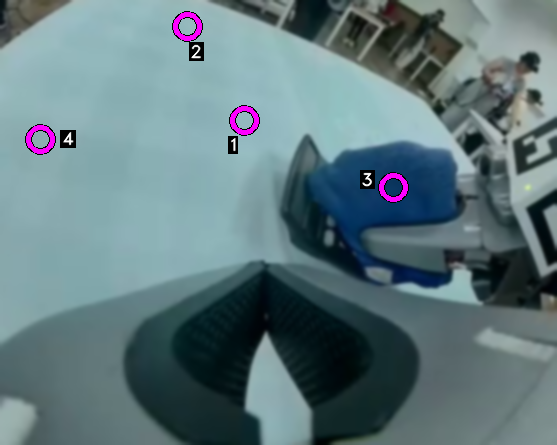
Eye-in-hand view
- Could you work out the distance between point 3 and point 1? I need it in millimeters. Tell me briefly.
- They're about 197 mm apart.
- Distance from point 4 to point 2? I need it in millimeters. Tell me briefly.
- Looks like 351 mm.
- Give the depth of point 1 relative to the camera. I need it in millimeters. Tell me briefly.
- About 285 mm from the camera.
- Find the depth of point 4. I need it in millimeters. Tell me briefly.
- Point 4 sits about 147 mm away.
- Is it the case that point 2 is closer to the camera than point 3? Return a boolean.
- false
